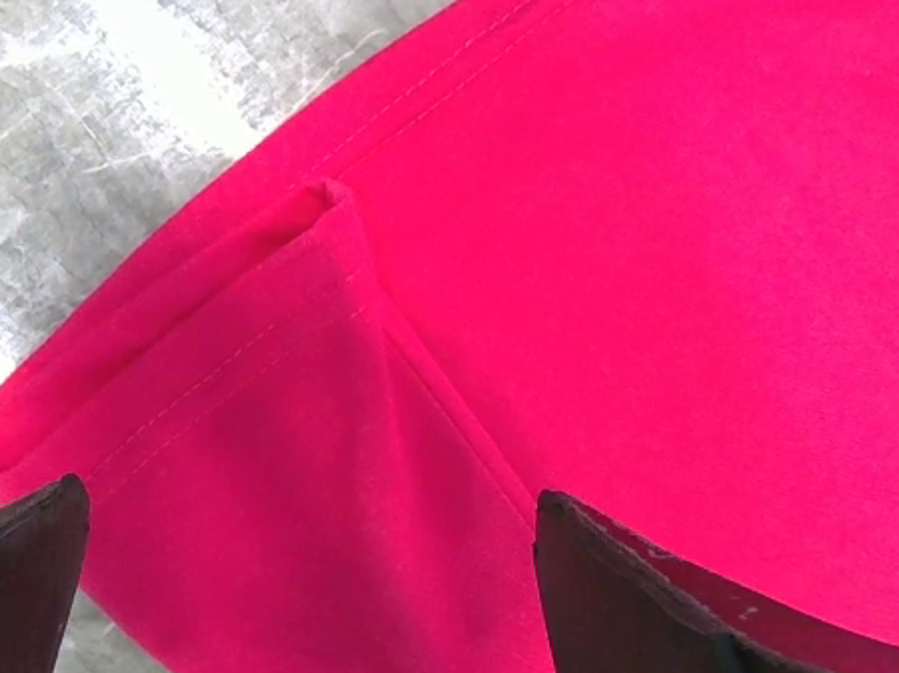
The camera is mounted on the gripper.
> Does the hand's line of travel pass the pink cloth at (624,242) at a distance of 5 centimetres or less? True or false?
false
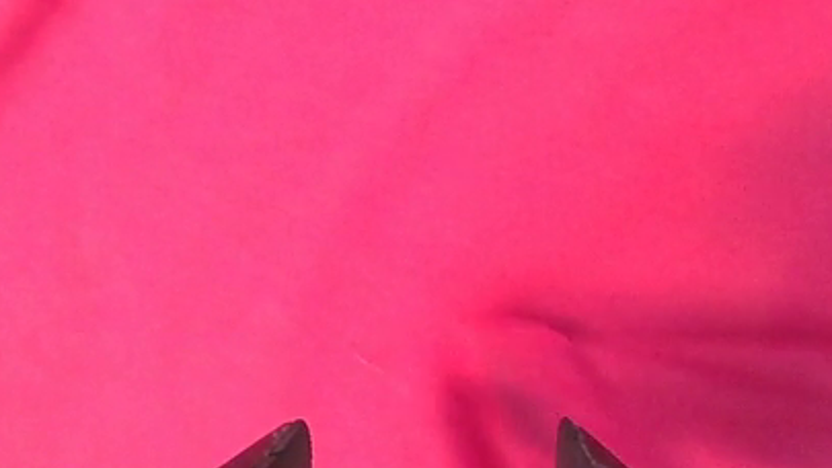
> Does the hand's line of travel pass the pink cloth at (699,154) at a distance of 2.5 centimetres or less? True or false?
false
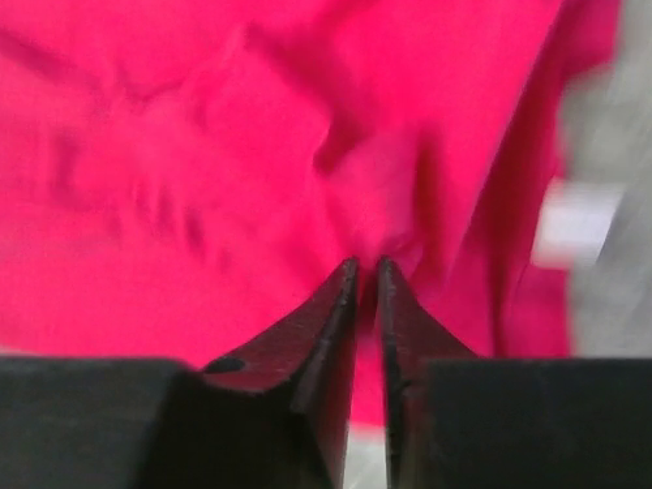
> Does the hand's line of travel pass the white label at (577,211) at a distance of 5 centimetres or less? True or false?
false
